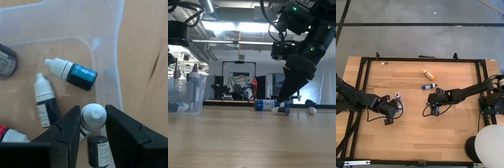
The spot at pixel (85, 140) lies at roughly 15cm from the camera.
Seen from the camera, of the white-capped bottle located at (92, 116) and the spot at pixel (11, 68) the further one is the spot at pixel (11, 68).
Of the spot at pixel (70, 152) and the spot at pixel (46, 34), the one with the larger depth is the spot at pixel (46, 34).
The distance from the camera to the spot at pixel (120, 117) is 8cm.
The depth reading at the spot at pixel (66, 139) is 6cm.
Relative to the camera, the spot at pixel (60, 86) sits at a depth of 15cm.
